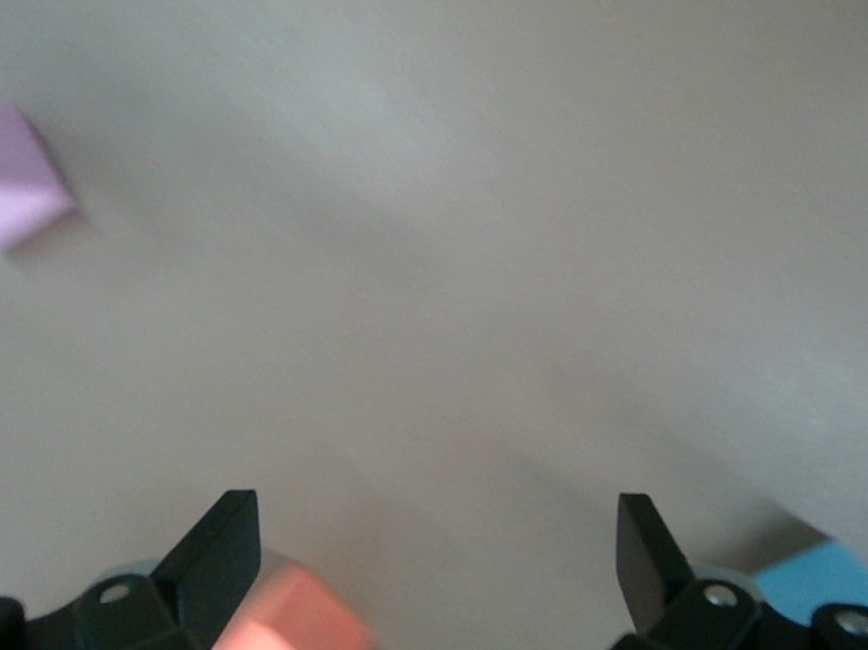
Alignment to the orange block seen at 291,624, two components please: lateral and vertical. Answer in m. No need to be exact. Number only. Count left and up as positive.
[0.09, -0.13]
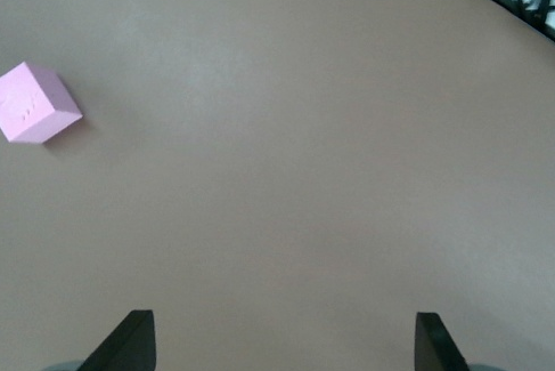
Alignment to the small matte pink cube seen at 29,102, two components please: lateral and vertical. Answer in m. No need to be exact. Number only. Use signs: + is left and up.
[0.29, 0.11]
